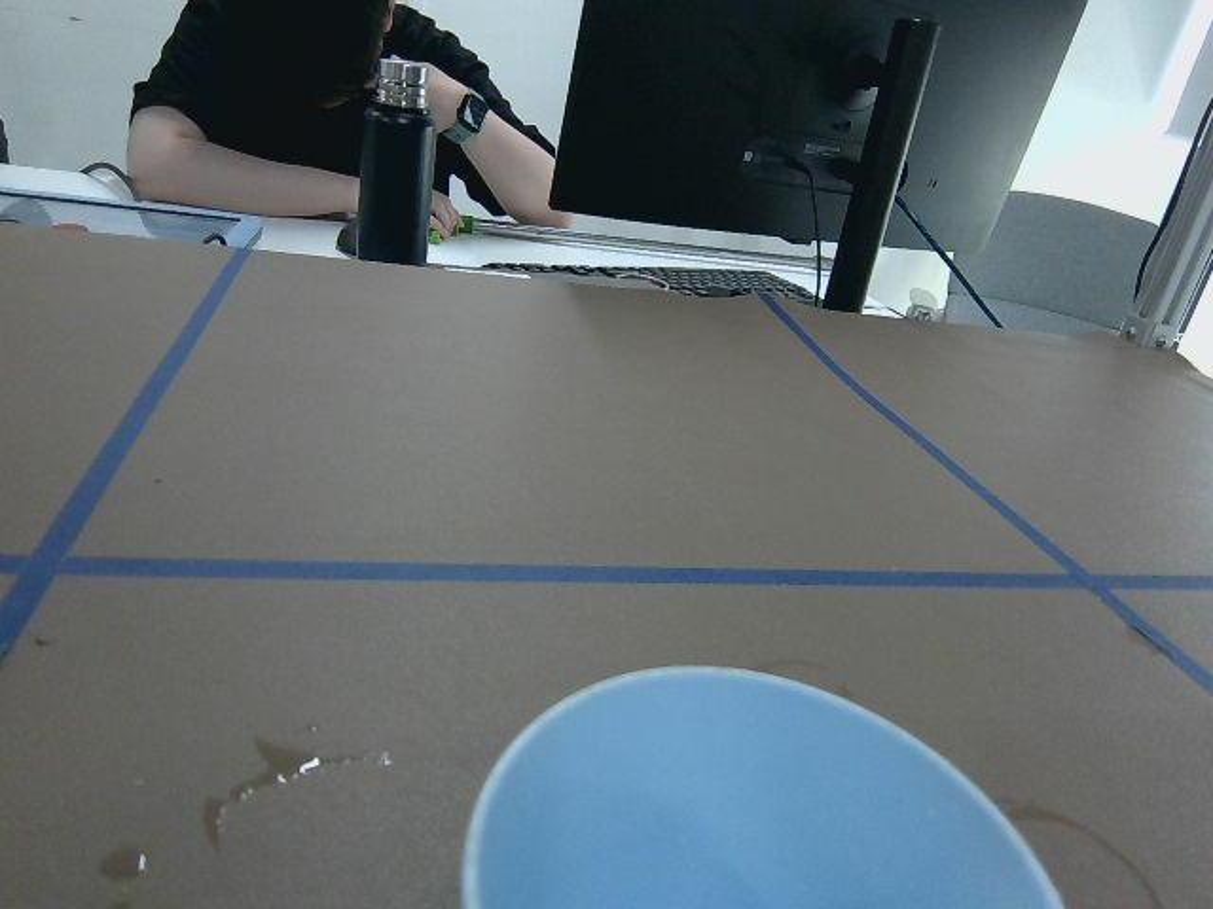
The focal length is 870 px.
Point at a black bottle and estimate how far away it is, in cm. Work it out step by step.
Pixel: (398, 131)
Opposite edges: (363, 158), (433, 163)
Span in pixels = sqrt((433 - 363)^2 + (163 - 158)^2) = 70 px
Actual span ≈ 6.6 cm
Distance = focal length * actual span / span in pixels = 870 * 6.6 / 70 = 82.0 cm
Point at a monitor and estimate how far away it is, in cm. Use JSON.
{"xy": [717, 114], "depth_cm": 77.4}
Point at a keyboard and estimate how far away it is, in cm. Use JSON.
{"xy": [726, 279], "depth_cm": 115.6}
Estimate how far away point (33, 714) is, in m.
0.22
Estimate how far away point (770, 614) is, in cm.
31.7
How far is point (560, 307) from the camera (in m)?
0.62
